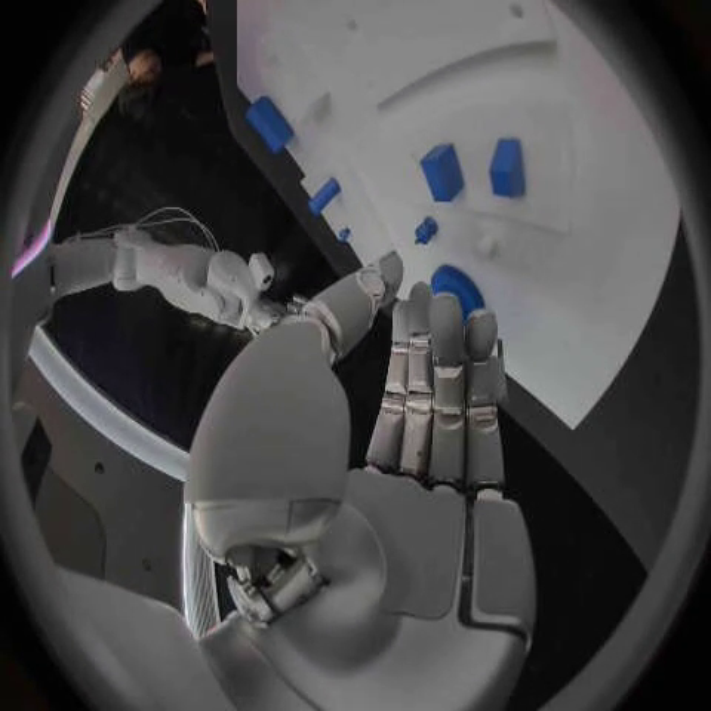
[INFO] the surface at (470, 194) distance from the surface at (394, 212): 0.10 metres
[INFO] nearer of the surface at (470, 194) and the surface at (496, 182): the surface at (496, 182)
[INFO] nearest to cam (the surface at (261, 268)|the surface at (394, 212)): the surface at (394, 212)
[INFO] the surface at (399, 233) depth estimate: 0.20 metres
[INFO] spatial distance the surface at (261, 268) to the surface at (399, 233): 0.24 metres
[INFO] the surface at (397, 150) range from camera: 0.11 metres
